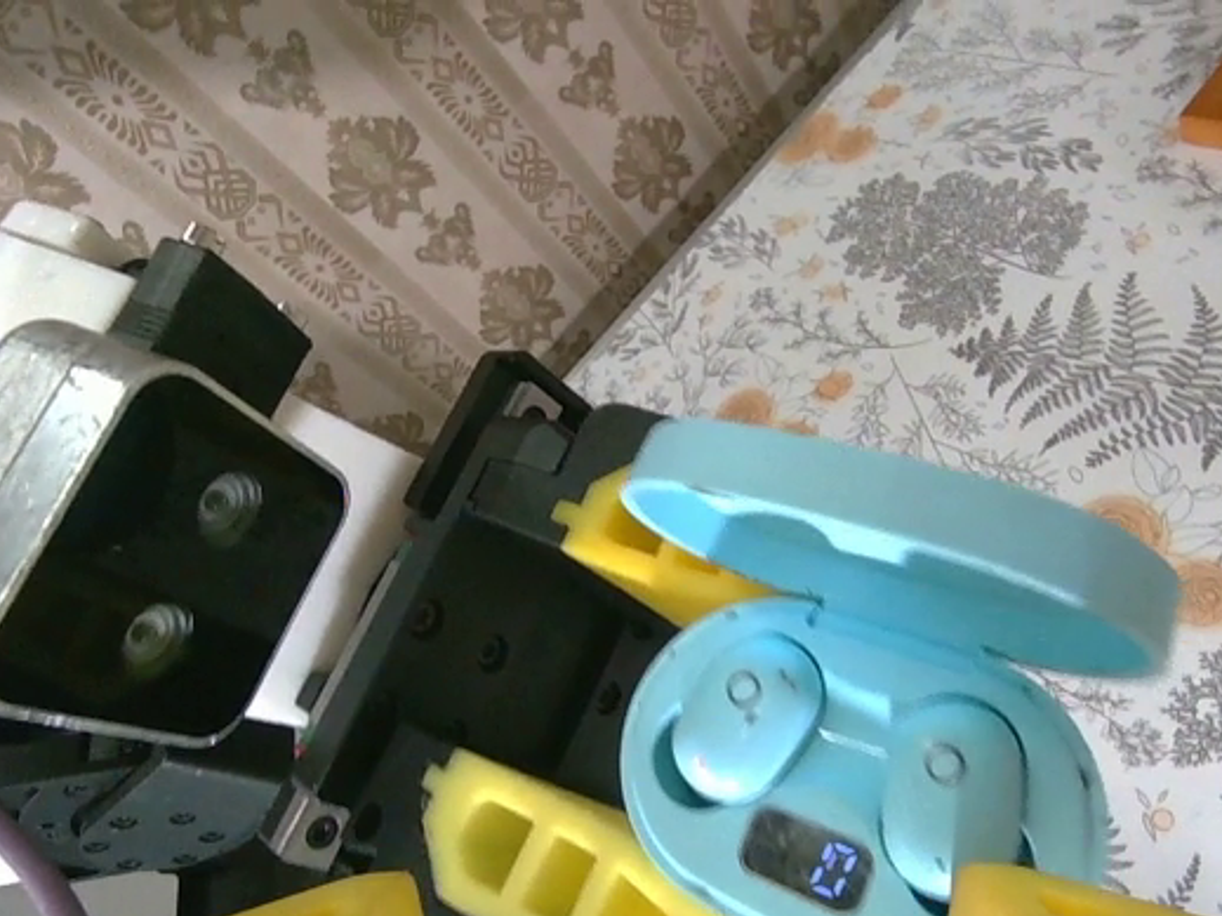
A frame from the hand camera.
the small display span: 1.4 cm
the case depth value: 10.0 cm
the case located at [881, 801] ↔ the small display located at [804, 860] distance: 1.1 cm
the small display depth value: 10.2 cm
